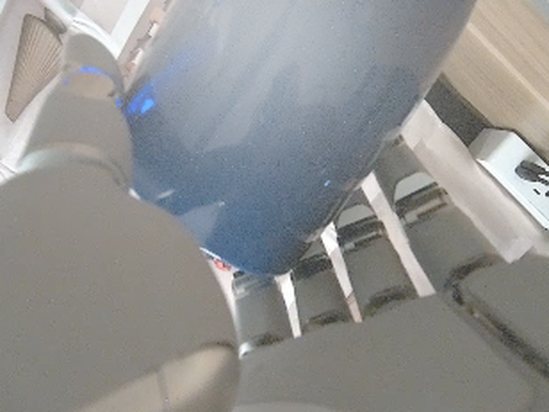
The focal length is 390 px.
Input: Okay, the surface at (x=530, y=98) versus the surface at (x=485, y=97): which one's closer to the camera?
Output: surface at (x=530, y=98)
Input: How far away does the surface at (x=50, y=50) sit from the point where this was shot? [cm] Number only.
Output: 47.9
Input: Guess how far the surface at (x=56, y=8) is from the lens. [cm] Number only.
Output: 47.4
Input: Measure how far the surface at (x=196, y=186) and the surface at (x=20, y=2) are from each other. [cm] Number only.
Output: 52.5
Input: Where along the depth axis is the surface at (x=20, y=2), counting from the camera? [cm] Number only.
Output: 48.1
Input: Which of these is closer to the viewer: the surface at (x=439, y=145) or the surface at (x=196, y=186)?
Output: surface at (x=196, y=186)
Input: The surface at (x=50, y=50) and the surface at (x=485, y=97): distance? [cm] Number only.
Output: 52.0
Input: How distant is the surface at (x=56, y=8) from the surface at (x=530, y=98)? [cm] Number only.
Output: 52.9
